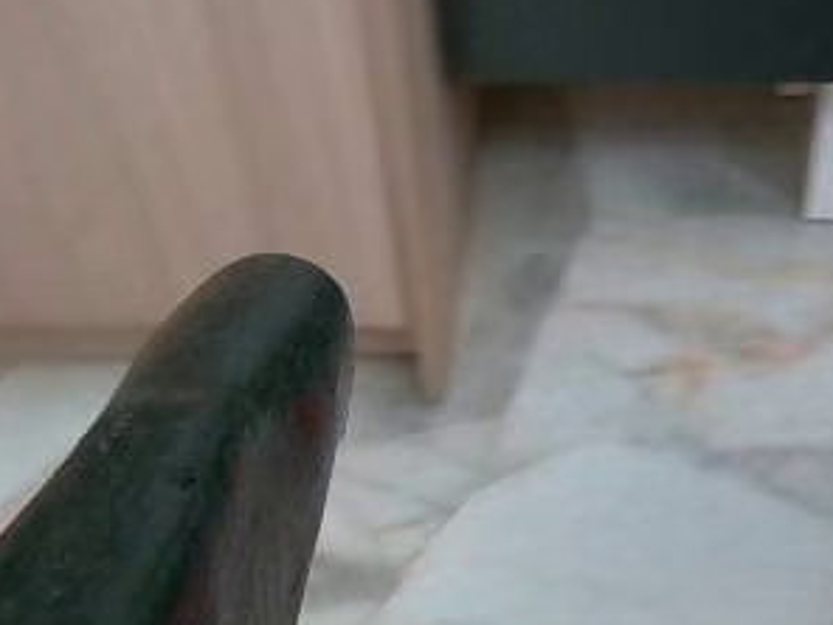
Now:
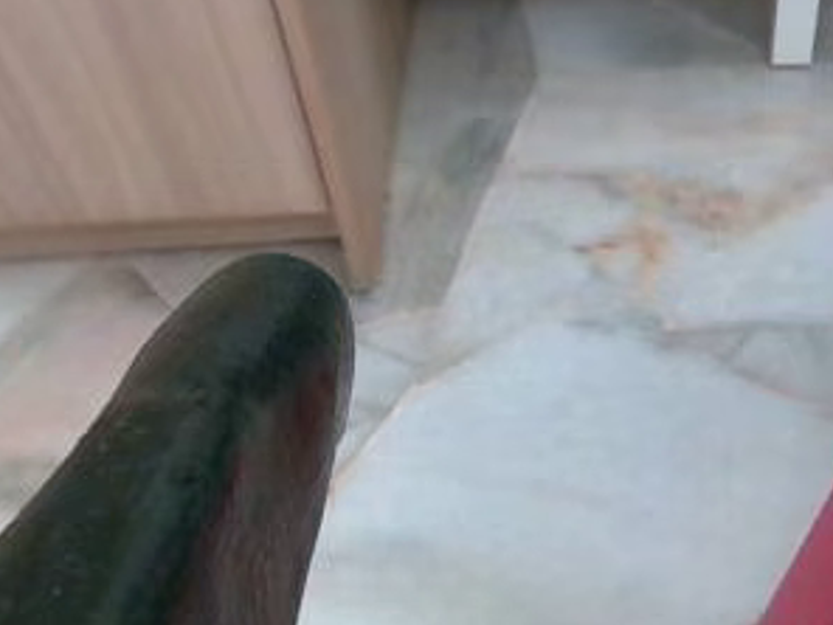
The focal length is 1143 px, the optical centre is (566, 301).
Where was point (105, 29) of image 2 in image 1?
[237, 154]
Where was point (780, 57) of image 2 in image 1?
[813, 212]
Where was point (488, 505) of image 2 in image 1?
[545, 601]
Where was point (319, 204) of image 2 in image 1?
[401, 320]
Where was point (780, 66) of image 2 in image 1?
[813, 219]
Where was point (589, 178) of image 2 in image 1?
[639, 311]
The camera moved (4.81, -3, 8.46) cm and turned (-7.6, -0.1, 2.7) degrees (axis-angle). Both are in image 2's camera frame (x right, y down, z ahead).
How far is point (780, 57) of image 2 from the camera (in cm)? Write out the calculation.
In image 1: (813, 212)
Lens distortion: small
With the camera's turn undone = (813, 212) rotated by (7.6, 0.1, -2.7) degrees = (812, 45)
Shift in x = 812 − 780 = 32 px
Pixels from centre = 812 − 566 = 246 px
Depth = (focal length × move right − pixels from centre × move ahead) / shift = (1143 × 4.81 − 246 × 8.46) / 32 = (5497.83 − 2081.16) / 32 = 3416.67 / 32 = 106.8 cm
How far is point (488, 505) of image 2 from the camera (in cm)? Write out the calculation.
In image 1: (545, 601)
Lens distortion: small
With the camera's turn undone = (545, 601) rotated by (7.6, 0.1, -2.7) degrees = (558, 444)
Shift in x = 558 − 488 = 70 px
Pixels from centre = 558 − 566 = -8 px
Depth = (focal length × move right − pixels from centre × move ahead) / shift = (1143 × 4.81 − (-8) × 8.46) / 70 = (5497.83 − (-67.68)) / 70 = 5565.51 / 70 = 79.5 cm
